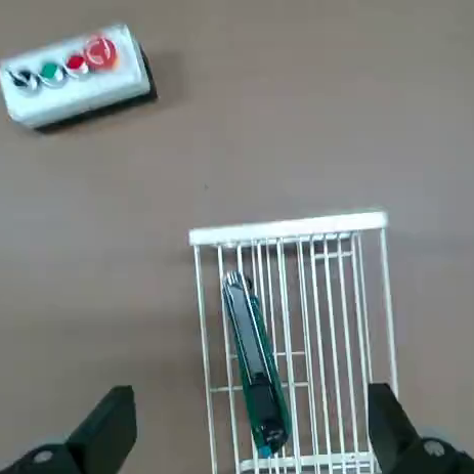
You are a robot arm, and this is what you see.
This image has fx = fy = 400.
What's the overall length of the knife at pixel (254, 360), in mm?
About 204 mm, I think.
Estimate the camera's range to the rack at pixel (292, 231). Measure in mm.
The rack at pixel (292, 231) sits about 348 mm away.
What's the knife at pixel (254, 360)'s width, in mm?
I'd say 39 mm.
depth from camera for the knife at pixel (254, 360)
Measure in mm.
The camera is 422 mm from the knife at pixel (254, 360).
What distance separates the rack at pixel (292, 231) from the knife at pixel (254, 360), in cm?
Estimated: 15.8 cm.
